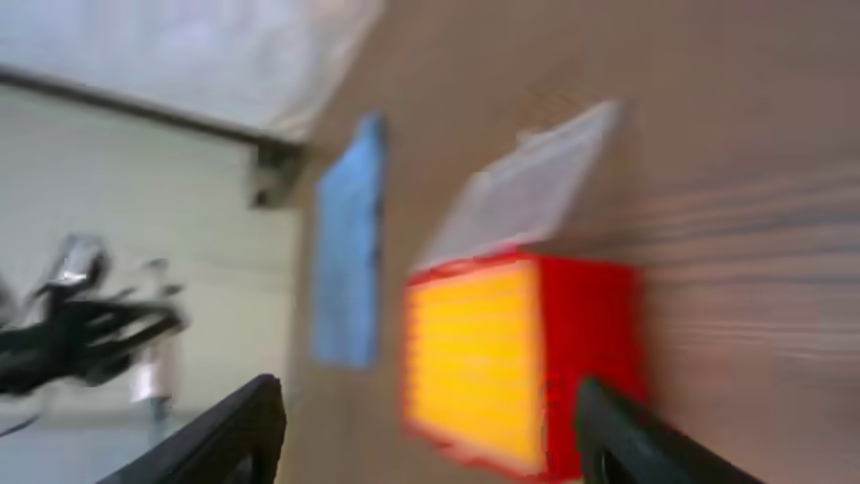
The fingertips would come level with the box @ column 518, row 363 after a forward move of 5.9 cm.
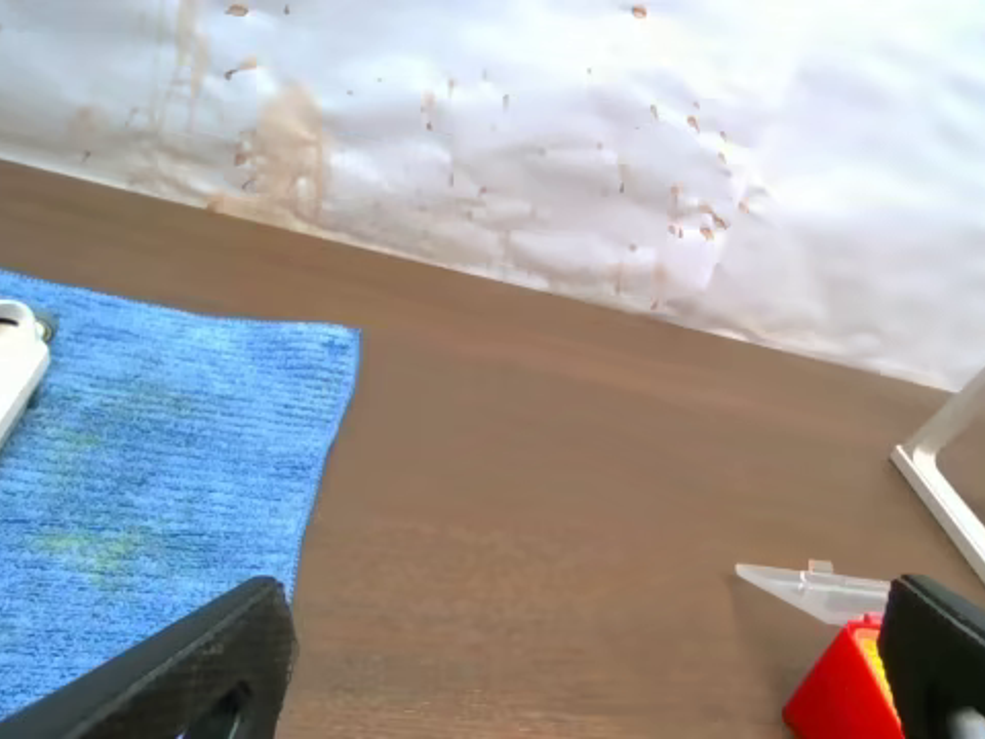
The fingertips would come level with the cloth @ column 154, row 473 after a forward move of 17.0 cm.
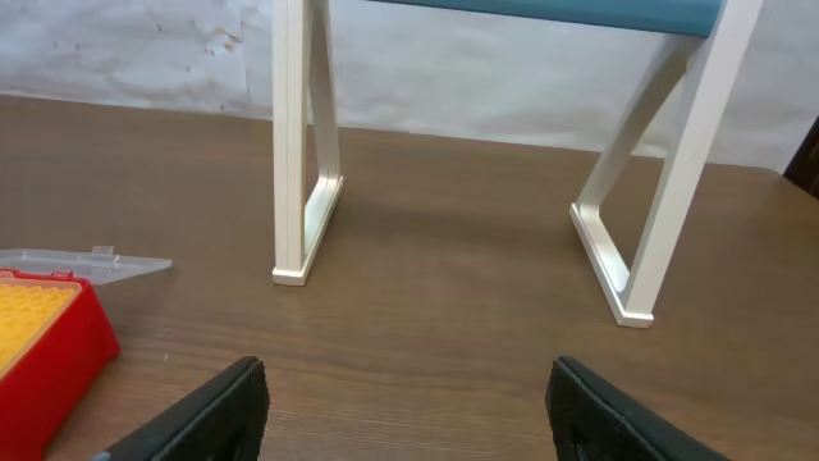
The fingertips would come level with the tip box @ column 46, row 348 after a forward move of 9.2 cm.
